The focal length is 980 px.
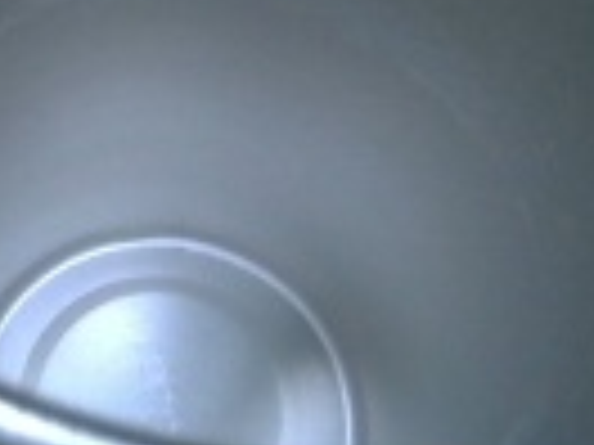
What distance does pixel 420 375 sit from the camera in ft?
0.421

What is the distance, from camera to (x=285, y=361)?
5.65 inches

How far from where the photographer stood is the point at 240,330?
0.145 m

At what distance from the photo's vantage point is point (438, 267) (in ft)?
0.405

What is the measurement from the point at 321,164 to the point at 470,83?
2.7 cm

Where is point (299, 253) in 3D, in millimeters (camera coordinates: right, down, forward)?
(0, 4, 142)

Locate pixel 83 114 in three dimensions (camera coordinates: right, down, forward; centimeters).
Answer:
(-2.8, -1.4, 12.5)

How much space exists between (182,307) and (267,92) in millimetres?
37

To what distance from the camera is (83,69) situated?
0.392 ft

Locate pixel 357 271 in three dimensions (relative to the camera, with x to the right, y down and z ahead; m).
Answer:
(0.007, 0.006, 0.136)

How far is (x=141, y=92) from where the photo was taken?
126 mm

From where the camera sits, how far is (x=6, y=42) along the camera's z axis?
109 mm

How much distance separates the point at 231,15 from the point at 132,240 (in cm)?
4.1

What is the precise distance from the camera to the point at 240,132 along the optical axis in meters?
0.132

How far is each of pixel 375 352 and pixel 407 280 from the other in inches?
0.50

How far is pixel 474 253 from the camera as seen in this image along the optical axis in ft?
0.385
